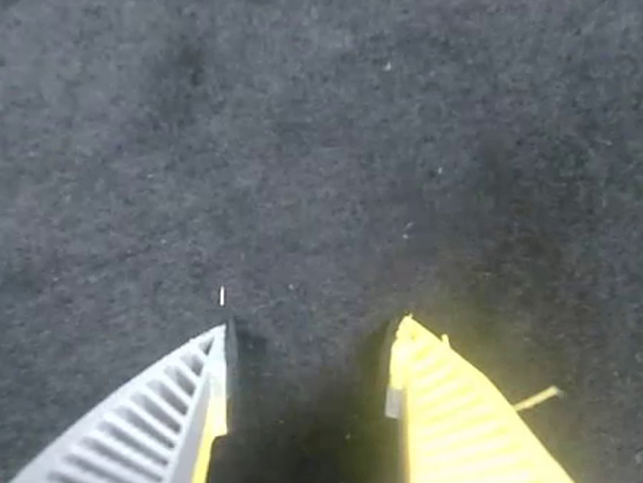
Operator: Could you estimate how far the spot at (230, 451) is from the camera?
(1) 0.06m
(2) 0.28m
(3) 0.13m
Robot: (3) 0.13m
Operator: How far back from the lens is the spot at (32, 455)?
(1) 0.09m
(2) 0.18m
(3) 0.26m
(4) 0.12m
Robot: (4) 0.12m
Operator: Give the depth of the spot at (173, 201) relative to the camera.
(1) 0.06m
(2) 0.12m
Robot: (2) 0.12m
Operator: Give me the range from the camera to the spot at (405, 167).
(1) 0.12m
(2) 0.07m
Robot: (1) 0.12m
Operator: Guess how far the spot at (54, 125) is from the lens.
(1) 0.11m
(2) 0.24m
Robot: (1) 0.11m
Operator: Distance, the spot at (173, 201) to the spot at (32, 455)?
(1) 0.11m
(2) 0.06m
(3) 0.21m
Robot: (2) 0.06m
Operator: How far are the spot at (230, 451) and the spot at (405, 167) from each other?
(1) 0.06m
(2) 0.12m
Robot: (1) 0.06m
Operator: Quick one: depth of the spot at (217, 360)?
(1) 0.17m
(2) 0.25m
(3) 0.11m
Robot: (3) 0.11m
